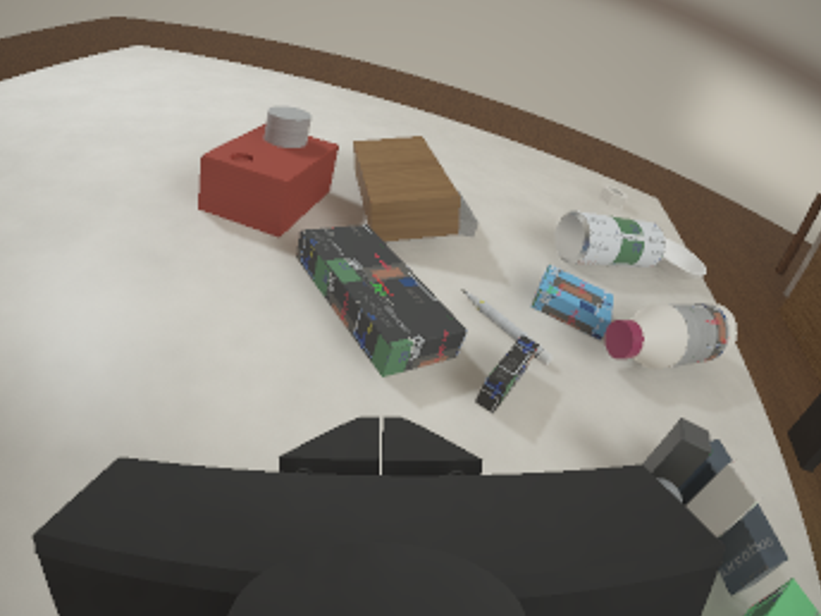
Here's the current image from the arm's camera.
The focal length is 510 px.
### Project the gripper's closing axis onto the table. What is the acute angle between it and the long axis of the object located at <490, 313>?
Approx. 50°

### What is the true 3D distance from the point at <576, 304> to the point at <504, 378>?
Approx. 5 inches

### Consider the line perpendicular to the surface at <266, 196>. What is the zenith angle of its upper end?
Approx. 90°

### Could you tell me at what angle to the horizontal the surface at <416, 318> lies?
Approx. 0°

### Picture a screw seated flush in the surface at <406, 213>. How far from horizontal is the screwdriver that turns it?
Approx. 1°

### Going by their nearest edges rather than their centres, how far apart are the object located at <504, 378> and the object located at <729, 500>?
Approx. 5 inches

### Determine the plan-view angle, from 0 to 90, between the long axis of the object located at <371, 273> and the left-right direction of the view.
Approx. 56°

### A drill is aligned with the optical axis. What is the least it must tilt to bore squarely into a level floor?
Approx. 55°

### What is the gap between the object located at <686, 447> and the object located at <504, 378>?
Approx. 4 inches

